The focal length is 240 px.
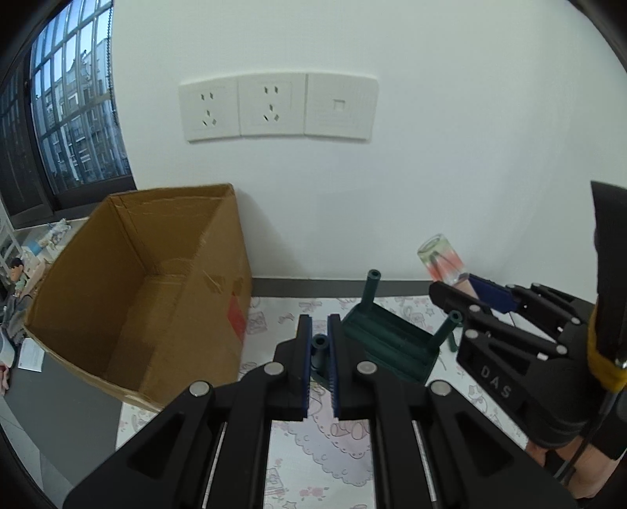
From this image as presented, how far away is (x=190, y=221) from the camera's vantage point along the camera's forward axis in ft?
1.190

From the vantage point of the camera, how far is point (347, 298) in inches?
18.17

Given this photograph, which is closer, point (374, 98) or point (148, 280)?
point (374, 98)

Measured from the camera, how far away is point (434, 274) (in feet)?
0.561

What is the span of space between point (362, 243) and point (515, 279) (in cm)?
39.4

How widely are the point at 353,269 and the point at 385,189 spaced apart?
183 mm

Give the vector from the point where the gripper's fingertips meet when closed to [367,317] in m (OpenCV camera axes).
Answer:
(0.030, 0.002, 0.015)

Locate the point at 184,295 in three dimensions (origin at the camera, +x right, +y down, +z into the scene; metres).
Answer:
(-0.114, 0.031, 0.180)

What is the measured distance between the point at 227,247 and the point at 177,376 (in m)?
0.178

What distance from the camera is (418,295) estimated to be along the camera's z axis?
47.3 centimetres

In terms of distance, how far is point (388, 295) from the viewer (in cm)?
46.8

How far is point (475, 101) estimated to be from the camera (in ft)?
0.764

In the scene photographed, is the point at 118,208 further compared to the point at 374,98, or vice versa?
the point at 118,208

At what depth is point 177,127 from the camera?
0.259m

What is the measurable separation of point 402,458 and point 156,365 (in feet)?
0.545

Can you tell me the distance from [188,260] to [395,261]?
416 mm

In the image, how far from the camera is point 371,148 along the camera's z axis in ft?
0.985

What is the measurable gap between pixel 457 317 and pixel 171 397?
0.215m

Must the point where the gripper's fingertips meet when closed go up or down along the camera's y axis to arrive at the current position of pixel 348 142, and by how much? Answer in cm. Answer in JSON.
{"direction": "up", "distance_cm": 19.2}

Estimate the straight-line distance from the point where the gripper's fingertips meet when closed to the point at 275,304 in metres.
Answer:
0.326

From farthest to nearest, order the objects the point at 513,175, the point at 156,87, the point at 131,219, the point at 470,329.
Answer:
the point at 131,219
the point at 513,175
the point at 156,87
the point at 470,329

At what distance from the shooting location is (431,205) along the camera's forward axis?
0.367 metres

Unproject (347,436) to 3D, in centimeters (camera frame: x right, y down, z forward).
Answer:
(4.0, 25.7, 27.8)

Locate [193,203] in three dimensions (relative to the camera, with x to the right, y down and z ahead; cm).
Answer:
(-19.9, -8.8, 33.8)

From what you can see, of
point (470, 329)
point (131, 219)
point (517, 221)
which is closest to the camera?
point (470, 329)

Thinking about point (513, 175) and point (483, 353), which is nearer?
point (483, 353)

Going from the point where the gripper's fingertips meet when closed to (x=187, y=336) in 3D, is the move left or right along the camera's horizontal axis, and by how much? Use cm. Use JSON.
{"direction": "left", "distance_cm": 11.7}
